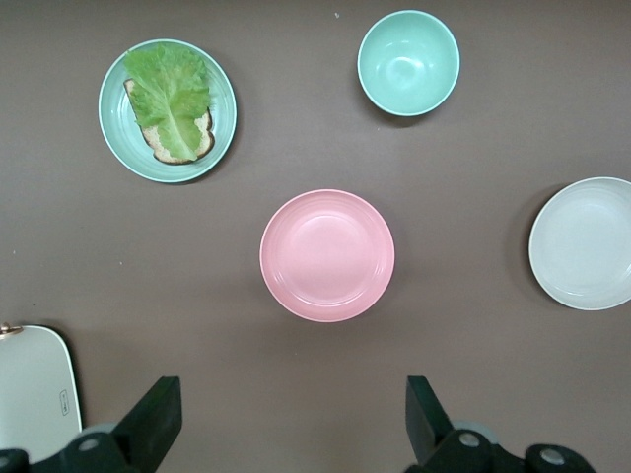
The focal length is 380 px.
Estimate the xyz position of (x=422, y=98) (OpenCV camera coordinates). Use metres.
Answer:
(0.148, -0.203, 0.540)

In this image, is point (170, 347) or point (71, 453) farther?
point (170, 347)

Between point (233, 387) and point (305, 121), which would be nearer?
point (305, 121)

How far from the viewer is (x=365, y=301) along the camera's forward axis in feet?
1.880

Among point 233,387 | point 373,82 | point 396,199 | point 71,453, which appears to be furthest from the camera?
point 233,387

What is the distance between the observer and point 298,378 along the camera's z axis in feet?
2.001

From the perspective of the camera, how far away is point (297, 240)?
0.582 meters

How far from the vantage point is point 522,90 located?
1.811 feet

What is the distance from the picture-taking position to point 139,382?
616 mm

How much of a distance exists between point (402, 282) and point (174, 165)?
38.7cm

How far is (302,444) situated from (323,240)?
0.339 m

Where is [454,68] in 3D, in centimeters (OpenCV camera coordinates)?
(18.3, -23.3, 51.4)

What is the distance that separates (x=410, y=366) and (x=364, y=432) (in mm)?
134

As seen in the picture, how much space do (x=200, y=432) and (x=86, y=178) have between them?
0.442 m

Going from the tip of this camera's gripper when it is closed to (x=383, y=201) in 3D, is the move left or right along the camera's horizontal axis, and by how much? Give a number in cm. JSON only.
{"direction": "right", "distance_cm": 10.7}

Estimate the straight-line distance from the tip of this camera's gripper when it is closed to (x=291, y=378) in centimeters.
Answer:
47.5

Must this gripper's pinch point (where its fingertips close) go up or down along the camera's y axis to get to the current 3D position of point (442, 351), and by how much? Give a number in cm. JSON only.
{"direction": "down", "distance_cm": 11.2}

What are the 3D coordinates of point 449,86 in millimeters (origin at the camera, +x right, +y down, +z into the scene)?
(176, -209, 514)

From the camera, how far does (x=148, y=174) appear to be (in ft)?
1.826

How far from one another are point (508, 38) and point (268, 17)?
1.136 feet

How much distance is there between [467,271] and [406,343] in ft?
0.480

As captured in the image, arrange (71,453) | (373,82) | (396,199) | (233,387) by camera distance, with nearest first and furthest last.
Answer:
(71,453)
(373,82)
(396,199)
(233,387)

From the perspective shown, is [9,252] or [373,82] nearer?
[373,82]

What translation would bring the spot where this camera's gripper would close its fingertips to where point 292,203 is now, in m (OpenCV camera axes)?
(-0.028, -0.117, 0.395)

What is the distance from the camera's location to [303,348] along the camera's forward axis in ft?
1.983

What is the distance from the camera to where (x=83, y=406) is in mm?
623

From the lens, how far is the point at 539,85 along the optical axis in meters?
0.551
